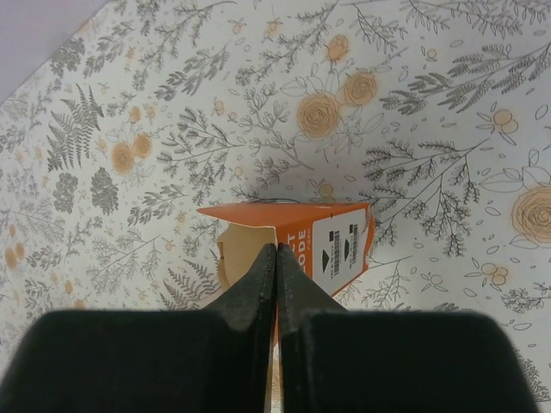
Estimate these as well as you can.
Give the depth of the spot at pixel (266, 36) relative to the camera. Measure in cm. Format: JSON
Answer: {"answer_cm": 30.6}
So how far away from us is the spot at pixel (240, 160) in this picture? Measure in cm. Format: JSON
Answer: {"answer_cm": 33.4}
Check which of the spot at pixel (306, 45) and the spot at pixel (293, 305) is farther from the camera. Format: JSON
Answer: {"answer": "spot at pixel (306, 45)"}
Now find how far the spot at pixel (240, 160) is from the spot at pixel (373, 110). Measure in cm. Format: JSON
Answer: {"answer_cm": 13.4}
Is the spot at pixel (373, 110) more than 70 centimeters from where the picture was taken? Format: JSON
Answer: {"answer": false}
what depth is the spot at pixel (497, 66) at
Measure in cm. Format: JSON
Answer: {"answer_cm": 22.7}
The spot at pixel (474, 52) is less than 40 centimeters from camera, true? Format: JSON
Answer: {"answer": true}
